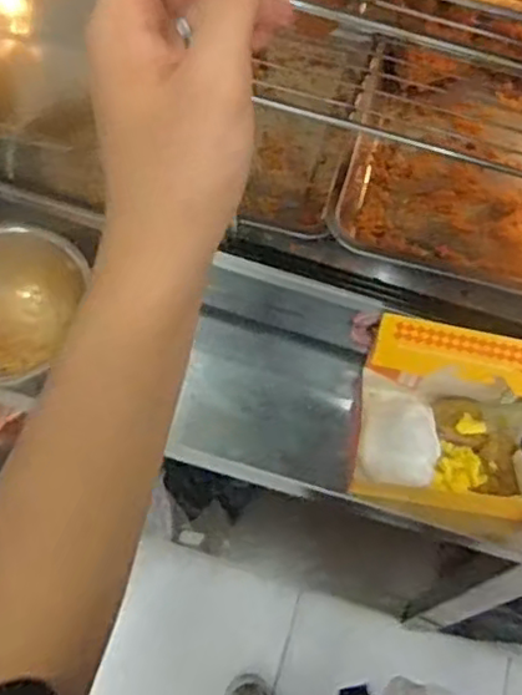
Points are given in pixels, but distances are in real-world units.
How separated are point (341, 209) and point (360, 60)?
0.536ft

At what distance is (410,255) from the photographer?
702mm

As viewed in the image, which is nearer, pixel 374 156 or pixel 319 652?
pixel 374 156

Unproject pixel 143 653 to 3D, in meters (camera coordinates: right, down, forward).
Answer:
(-0.193, 0.502, 1.371)

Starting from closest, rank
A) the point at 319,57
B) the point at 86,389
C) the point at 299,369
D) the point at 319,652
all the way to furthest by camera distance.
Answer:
1. the point at 86,389
2. the point at 319,57
3. the point at 299,369
4. the point at 319,652

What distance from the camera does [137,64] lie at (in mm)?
269

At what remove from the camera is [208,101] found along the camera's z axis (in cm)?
25.7

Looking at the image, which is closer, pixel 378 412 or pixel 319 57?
pixel 319 57

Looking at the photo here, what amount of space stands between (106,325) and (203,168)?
2.77 inches

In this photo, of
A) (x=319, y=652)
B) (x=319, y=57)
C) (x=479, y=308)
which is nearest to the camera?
(x=319, y=57)

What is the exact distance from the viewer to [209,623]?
55.45 inches

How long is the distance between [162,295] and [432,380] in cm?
49.8

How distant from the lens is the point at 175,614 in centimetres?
139.7

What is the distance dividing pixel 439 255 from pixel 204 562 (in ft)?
2.911

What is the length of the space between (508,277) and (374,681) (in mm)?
953

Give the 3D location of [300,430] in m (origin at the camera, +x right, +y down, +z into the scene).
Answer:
(0.042, 0.083, 0.813)

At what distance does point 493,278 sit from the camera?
26.70 inches

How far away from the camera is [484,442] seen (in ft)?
2.435

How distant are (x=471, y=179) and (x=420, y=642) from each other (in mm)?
958

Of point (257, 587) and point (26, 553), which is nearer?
point (26, 553)

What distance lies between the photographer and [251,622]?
1.423 m

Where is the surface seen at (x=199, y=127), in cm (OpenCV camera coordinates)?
(-2.1, -7.6, 25.9)

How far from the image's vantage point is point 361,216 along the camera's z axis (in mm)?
729
